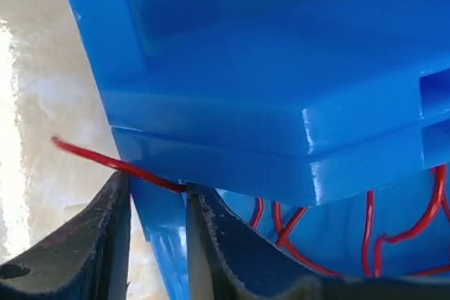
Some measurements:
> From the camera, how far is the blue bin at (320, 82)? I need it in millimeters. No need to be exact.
93 millimetres.
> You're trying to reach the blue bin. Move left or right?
Right.
